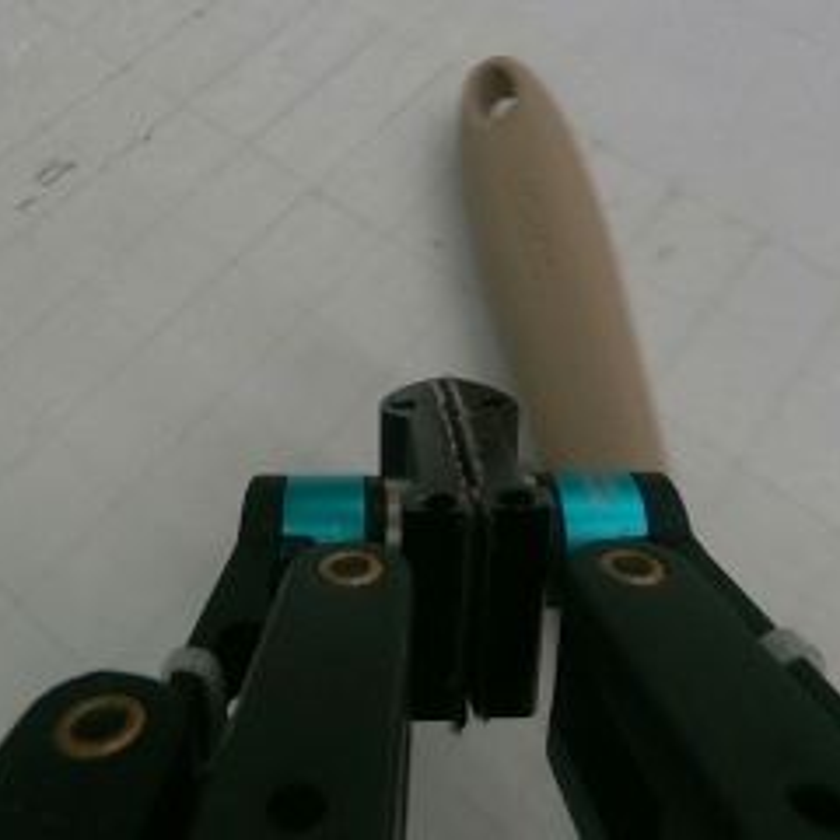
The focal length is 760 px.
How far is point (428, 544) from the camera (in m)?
0.071
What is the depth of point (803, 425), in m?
0.134
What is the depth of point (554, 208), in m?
0.147
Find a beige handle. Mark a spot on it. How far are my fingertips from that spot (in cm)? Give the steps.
Where the fingertips would meet: at (424, 463), depth ~ 11.2 cm
Beige handle: at (551, 264), depth ~ 14.1 cm
Forward = object depth - fingertip depth = 14.1 - 11.2 = 2.9 cm
Right of the fingertips ~ 2.6 cm
Down from the fingertips ~ -3.5 cm
Distance = sqrt(forward**2 + right**2 + down**2) = sqrt(2.9**2 + 2.6**2 + (-3.5)**2) = 5.2 cm
